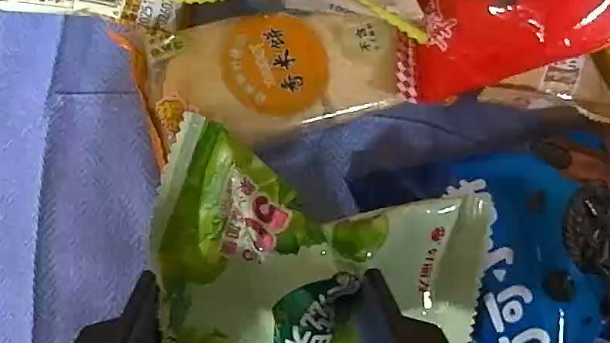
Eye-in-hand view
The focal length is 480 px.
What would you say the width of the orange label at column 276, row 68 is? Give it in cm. 3.1 centimeters
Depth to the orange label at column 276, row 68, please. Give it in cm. 13.5 centimeters
